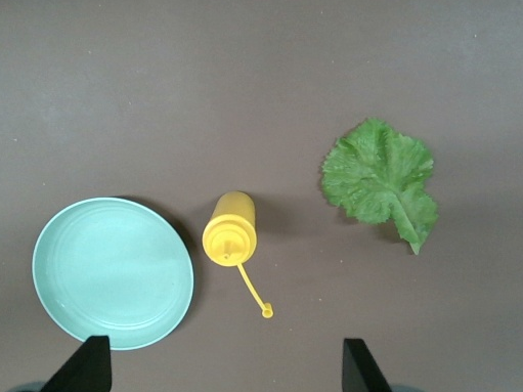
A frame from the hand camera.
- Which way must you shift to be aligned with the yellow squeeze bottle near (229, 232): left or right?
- left
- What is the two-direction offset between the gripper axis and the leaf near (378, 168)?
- 15.5 centimeters right and 6.5 centimeters up
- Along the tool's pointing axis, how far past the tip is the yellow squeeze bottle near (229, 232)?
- approx. 17.4 centimeters
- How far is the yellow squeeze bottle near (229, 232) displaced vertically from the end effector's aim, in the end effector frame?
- 1.5 centimeters up
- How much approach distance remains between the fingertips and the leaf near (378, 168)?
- approx. 30.3 centimeters
